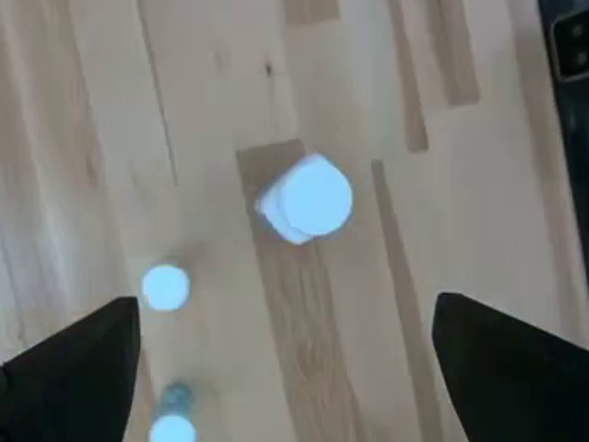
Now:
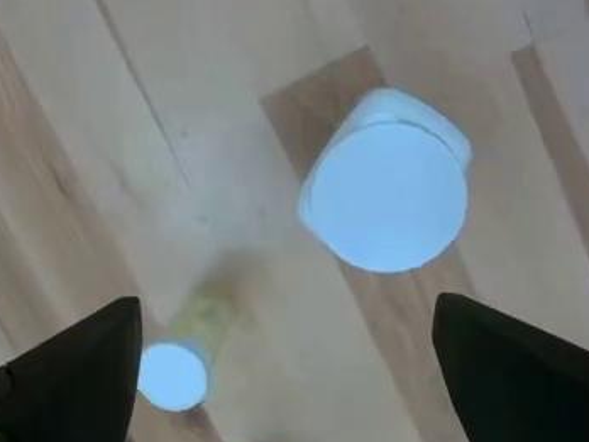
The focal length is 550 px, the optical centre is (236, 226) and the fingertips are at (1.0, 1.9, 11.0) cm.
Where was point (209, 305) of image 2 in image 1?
[169, 270]
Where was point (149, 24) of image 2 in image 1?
[180, 90]
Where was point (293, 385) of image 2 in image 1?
[210, 336]
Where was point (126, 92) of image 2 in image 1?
[153, 124]
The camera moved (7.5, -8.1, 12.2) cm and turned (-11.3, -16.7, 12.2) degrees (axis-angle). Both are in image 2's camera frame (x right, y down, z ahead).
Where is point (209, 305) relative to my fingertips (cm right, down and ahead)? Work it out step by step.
In image 1: (169, 270)
Lens distortion: small
Without the rotation = (169, 270) rotated by (11.3, 16.7, -12.2) degrees = (329, 157)
Parallax in y = 157 - 305 = -148 px
Pixels from centre = 157 - 226 = -69 px
Depth = (focal length * move down - pixels from centre * move ahead) / parallax = (550 * (-8.1) - (-69) * 12.2) / (-148) = (-4455 - (-841.8)) / (-148) = -3613.2 / (-148) = 24.4 cm
Right of the camera = (x - centre x) * depth / focal length = (209 - 236) * 24.4 / 550 = -1.2 cm
Down from the camera = (y - centre y) * depth / focal length = (305 - 226) * 24.4 / 550 = 3.5 cm
Offset = (right, down, depth) - fingertips = (-1.2, 3.5, 24.4) - (1.0, 1.9, 11.0) = (-2.2, 1.6, 13.4) cm
If I closed now, would that point be between the fingertips? no
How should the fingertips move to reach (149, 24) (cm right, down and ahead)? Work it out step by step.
In image 1: (180, 90)
Lens distortion: small
Without the rotation = (180, 90) rotated by (11.3, 16.7, -12.2) degrees = (301, -35)
Parallax in x = 301 - 149 = 152 px
Pixels from centre = 301 - 236 = 65 px
Depth = (focal length * move right - pixels from centre * move ahead) / parallax = (550 * 7.5 - 65 * 12.2) / 152 = (4125 - 793) / 152 = 3332 / 152 = 21.9 cm
Right of the camera = (x - centre x) * depth / focal length = (149 - 236) * 21.9 / 550 = -3.5 cm
Down from the camera = (y - centre y) * depth / focal length = (24 - 226) * 21.9 / 550 = -8.0 cm
Offset = (right, down, depth) - fingertips = (-3.5, -8.0, 21.9) - (1.0, 1.9, 11.0) = (-4.5, -9.9, 10.9) cm
If I closed now, would that point be between the fingertips? no
